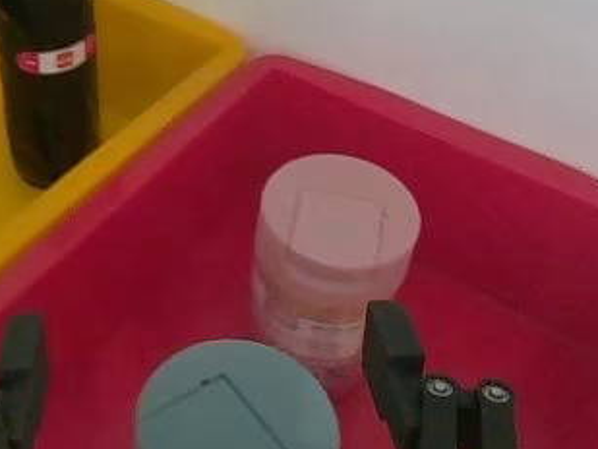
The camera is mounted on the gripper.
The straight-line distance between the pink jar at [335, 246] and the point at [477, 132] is 9.8 cm.
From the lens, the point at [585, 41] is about 26.7 cm away.
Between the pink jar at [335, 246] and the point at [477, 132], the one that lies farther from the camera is the point at [477, 132].
